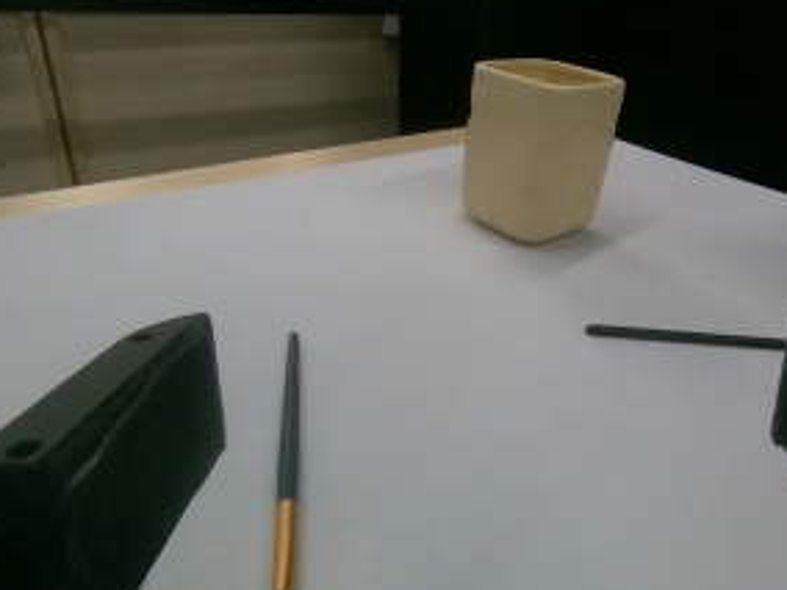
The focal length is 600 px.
the cup how wide
Give it in cm. Roughly is fine. Reply in plain English. Just about 10 cm.
Find the distance between the makeup brush at (284,555) and the camera. Give it in cm. Roughly is fine. Reply in plain English. The depth is 19 cm.
Quick one: depth of the cup? Give it in cm. Roughly is fine. Reply in plain English. It's about 37 cm away.
